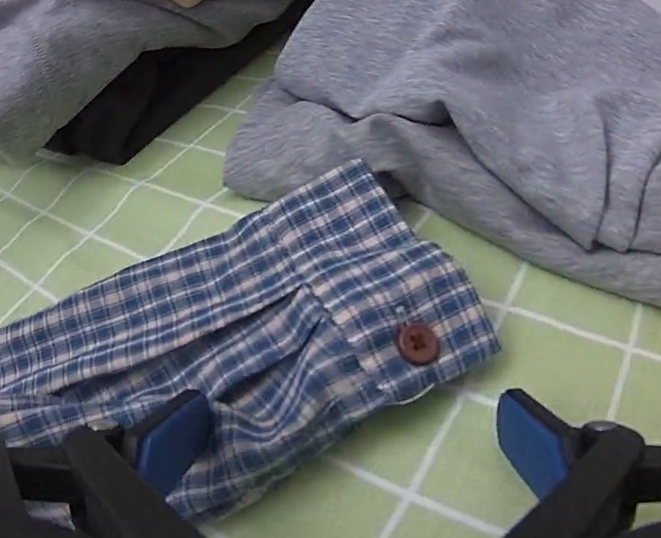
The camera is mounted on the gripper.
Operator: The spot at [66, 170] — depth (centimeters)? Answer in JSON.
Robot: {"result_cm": 29.9}
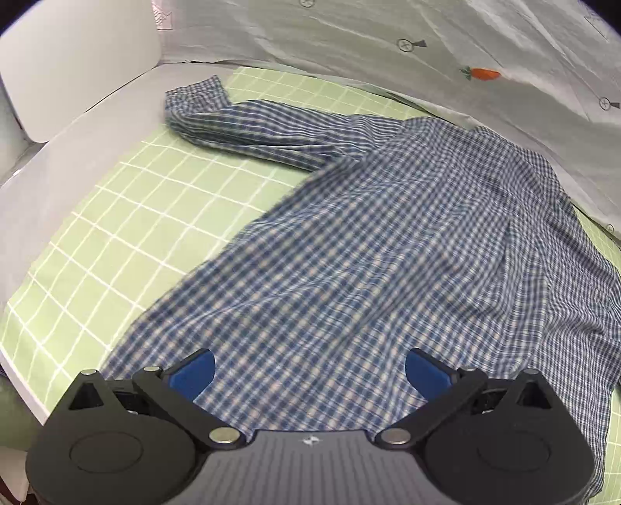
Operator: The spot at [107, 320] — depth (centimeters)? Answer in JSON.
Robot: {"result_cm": 21.7}
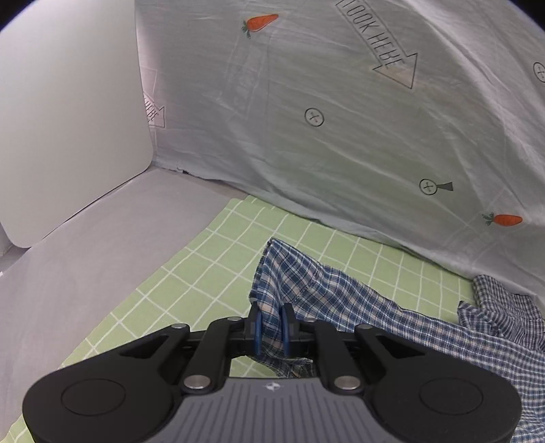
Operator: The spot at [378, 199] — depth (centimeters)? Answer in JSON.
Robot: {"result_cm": 35.1}
